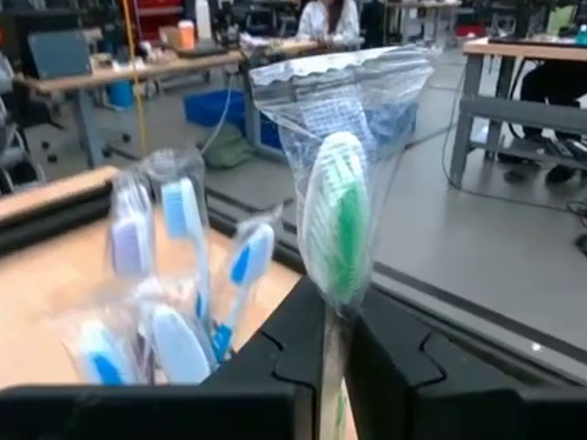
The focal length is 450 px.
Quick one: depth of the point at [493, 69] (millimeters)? Seen from the camera, the point at [493, 69] lies at a depth of 2595 millimeters.
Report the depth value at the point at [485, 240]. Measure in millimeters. The point at [485, 240] appears at a camera distance of 2167 millimeters.
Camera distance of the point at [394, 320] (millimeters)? The point at [394, 320] sits 79 millimeters from the camera.
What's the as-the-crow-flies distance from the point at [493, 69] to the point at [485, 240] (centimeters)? Going straight from the point at [493, 69] to the point at [485, 240] covers 109.3 centimeters.
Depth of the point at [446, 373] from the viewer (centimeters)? In this image, the depth of the point at [446, 373] is roughly 6.1 centimeters.
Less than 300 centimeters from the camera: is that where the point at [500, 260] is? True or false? True.
